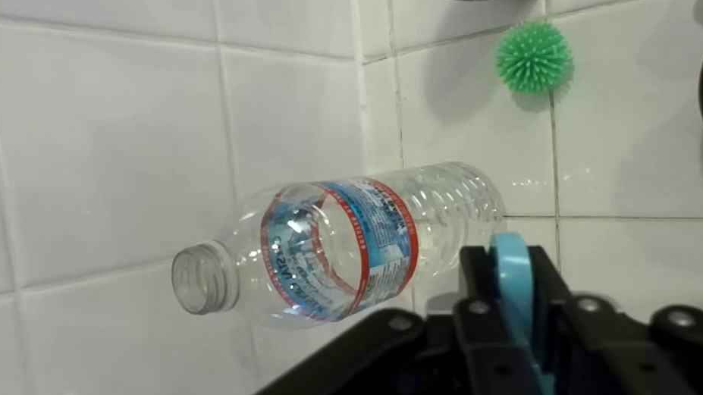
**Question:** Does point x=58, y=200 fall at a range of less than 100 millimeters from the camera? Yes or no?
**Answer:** No

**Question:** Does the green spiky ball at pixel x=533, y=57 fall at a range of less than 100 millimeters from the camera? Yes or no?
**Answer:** No

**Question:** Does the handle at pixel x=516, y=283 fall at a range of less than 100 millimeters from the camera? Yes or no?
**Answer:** No

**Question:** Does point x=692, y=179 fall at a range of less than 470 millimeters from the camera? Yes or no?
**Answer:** Yes

